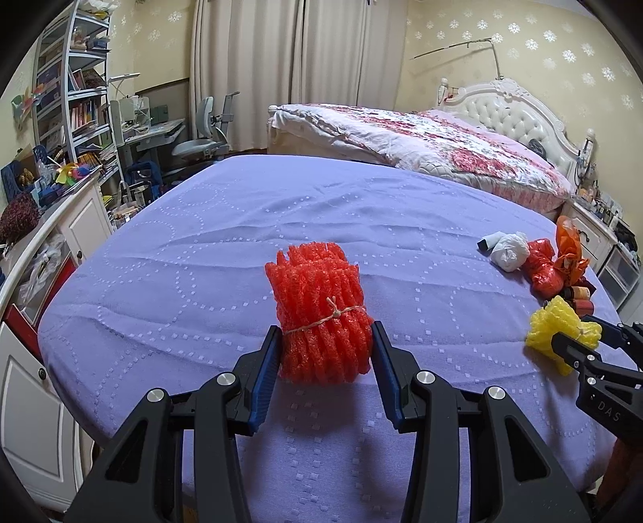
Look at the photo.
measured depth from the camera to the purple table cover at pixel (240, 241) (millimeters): 232
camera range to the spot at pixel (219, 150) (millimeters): 1826
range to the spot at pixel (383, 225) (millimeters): 271
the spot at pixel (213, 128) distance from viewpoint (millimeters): 1638
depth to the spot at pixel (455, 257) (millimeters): 237
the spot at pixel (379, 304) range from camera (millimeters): 183
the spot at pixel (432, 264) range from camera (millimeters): 223
